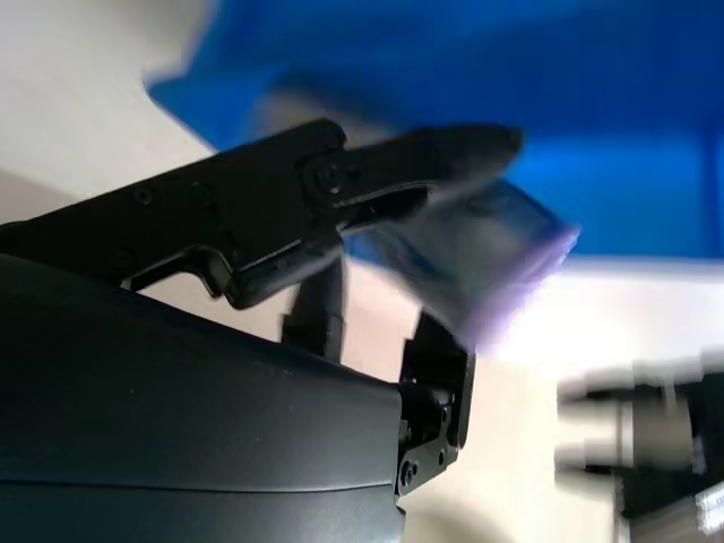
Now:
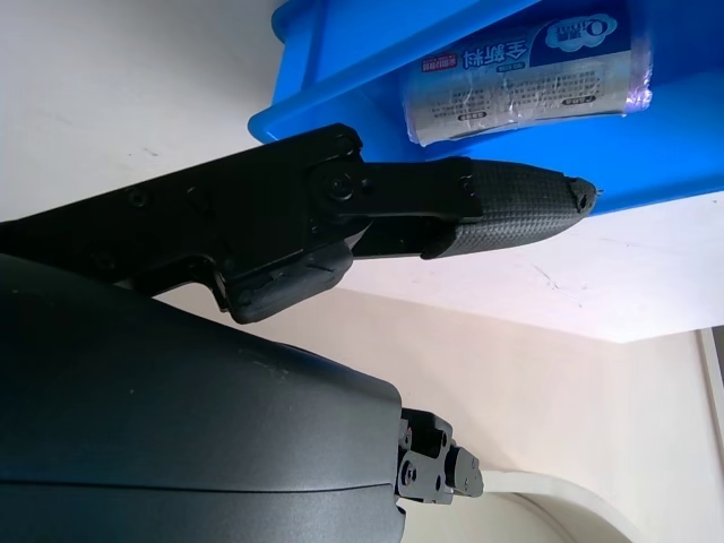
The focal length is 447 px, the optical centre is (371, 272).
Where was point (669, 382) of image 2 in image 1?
[590, 429]
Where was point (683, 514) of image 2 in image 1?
out of view
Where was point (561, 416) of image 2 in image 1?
[482, 445]
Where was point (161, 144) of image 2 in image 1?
[86, 88]
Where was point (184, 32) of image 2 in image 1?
out of view
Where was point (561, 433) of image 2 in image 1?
[479, 462]
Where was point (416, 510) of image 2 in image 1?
hidden
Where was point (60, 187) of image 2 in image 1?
out of view
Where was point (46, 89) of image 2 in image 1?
out of view
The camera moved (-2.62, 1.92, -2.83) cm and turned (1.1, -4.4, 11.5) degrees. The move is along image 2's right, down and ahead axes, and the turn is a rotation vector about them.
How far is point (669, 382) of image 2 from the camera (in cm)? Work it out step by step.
Match in image 1: (590, 429)
Lens distortion: small
Corrected for the turn = (590, 429) rotated by (-1.1, 4.4, -11.5) degrees = (665, 393)
Shift in y = 393 - 382 = 11 px
Pixels from centre = 393 - 272 = 121 px
Depth = (focal length · move down - pixels from centre · move ahead) / shift = (447 · 1.92 - 121 · (-2.83)) / 11 = (858.24 - (-342.43)) / 11 = 1200.67 / 11 = 109.2 cm
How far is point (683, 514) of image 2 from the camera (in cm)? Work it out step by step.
Match in image 1: out of view, so can't triangulate
Estimated depth ≈ 99.6 cm
